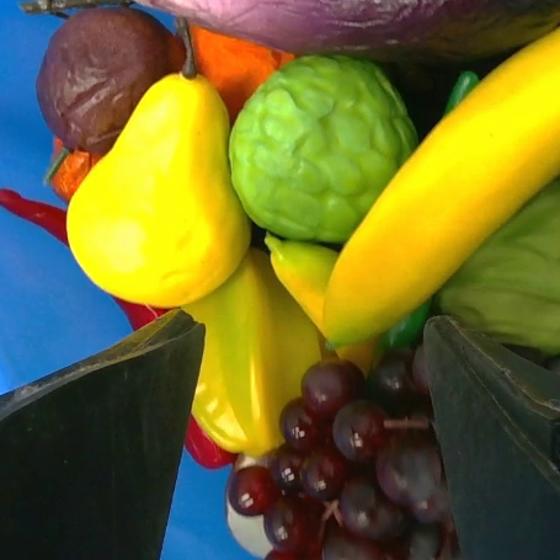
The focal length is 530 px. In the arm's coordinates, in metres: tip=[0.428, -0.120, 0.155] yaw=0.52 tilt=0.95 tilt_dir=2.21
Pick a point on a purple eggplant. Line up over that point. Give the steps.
Purple eggplant: pixel (390, 15)
Where the gripper would land: (329, 321)
Offset right in the picture: about 0.022 m
Offset up in the picture: about 0.090 m
Picture right, in the arm's axes = (cos(yaw), sin(yaw)) = (cos(0.52), sin(0.52)) = (0.868, 0.497)
Picture up, in the arm's axes = (-sin(yaw), cos(yaw)) = (-0.497, 0.868)
Move = offset right * picture right + offset up * picture up = 0.022 * (0.868, 0.497) + 0.090 * (-0.497, 0.868) = (-0.026, 0.089) m
Goal = tip + move = (0.428, -0.120) + (-0.026, 0.089) = (0.402, -0.031) m
Distance to move = sqrt((-0.026)^2 + 0.089^2) = 0.093 m
Lined up to begin with (within 0.02 m)? 0.093 >= 0.02, so no
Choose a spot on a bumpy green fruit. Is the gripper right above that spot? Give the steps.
Bumpy green fruit: pixel (321, 138)
Where the gripper would land: (329, 321)
Offset right in the picture: about -0.001 m
Offset up in the picture: about 0.061 m
Picture right, in the arm's axes = (cos(yaw), sin(yaw)) = (cos(0.52), sin(0.52)) = (0.868, 0.497)
Picture up, in the arm's axes = (-sin(yaw), cos(yaw)) = (-0.497, 0.868)
Move = offset right * picture right + offset up * picture up = -0.001 * (0.868, 0.497) + 0.061 * (-0.497, 0.868) = (-0.031, 0.052) m
Goal = tip + move = (0.428, -0.120) + (-0.031, 0.052) = (0.397, -0.068) m
Distance to move = sqrt((-0.031)^2 + 0.052^2) = 0.061 m
Lined up (within 0.02 m)? 0.061 >= 0.02, so no
